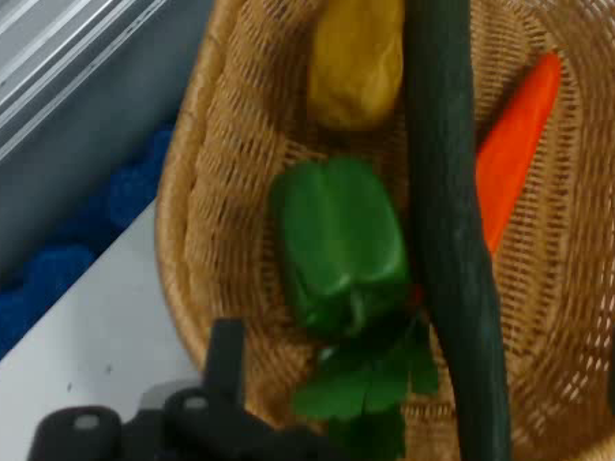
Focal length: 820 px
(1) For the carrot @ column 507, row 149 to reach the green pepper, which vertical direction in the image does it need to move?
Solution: Down
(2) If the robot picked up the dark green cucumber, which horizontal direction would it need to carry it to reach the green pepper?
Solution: Left
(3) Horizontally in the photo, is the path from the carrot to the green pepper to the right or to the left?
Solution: Left
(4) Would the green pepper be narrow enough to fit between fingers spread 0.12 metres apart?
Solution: Yes
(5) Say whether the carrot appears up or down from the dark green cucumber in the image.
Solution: Up
